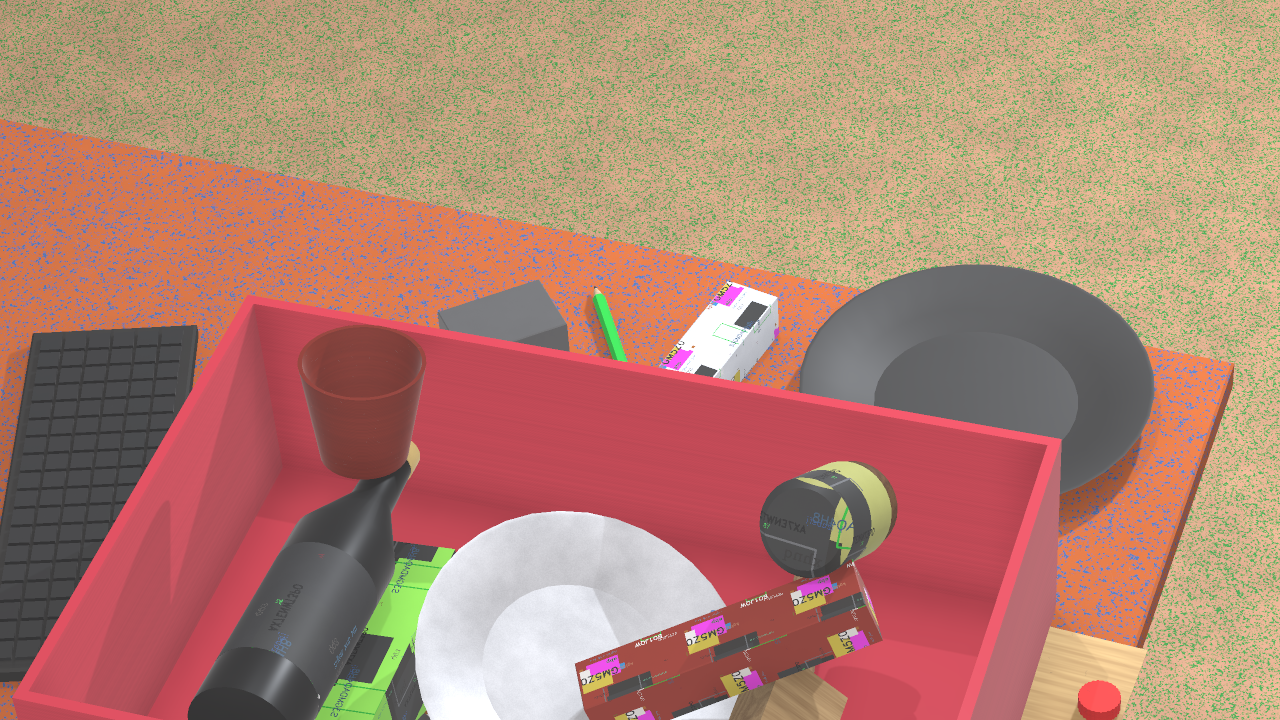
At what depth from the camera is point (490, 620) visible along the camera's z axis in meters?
2.38

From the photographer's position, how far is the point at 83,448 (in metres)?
2.65

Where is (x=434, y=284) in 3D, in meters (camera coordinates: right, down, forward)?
(-0.164, -0.060, 2.785)

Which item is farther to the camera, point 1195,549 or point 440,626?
point 1195,549

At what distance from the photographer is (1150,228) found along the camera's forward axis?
3.69 metres

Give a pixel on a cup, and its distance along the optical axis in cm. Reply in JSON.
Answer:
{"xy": [362, 397], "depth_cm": 248.8}

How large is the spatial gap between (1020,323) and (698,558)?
1.124 ft

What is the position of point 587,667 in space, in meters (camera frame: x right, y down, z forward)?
(-0.035, 0.206, 2.338)

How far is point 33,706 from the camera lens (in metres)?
2.26

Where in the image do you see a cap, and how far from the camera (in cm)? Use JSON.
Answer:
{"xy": [1099, 701], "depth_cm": 241.2}

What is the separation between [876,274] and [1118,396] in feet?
3.45

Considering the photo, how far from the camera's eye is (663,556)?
95.40 inches

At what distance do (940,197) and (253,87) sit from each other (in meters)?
0.80

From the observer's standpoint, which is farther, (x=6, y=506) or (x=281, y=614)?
(x=6, y=506)

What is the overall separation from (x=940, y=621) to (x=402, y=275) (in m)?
0.57

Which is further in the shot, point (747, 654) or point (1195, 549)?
point (1195, 549)

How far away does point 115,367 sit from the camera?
2.71 meters

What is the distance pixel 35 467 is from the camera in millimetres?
2634

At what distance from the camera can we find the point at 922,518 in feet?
8.07
